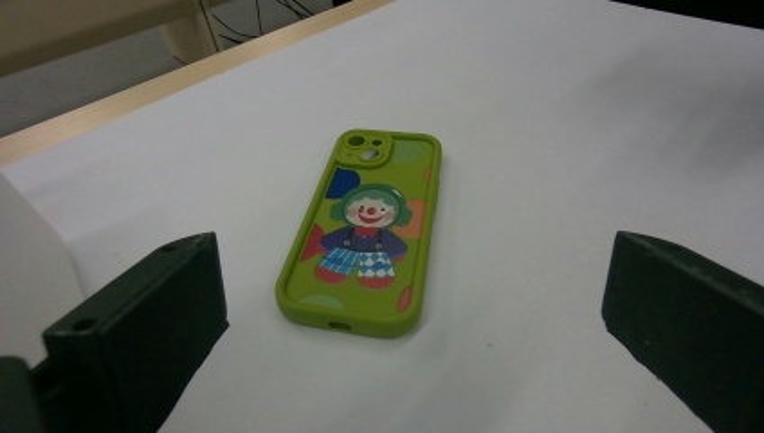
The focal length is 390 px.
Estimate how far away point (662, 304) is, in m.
0.07
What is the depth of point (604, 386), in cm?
17.4
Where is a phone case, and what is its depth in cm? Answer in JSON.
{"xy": [354, 273], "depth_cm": 20.9}
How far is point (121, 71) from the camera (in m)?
1.86
